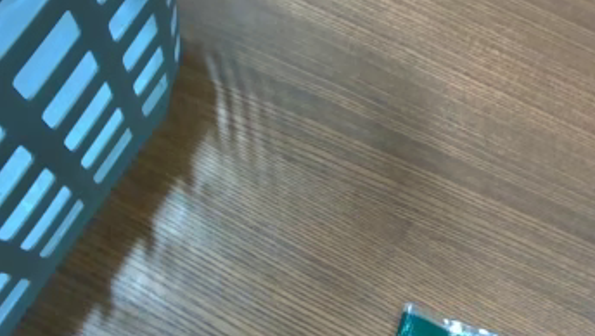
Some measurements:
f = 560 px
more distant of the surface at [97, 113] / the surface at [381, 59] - The surface at [381, 59]
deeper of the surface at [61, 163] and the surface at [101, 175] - The surface at [101, 175]
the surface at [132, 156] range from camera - 0.292m
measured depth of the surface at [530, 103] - 0.330m
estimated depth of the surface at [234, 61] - 0.340m
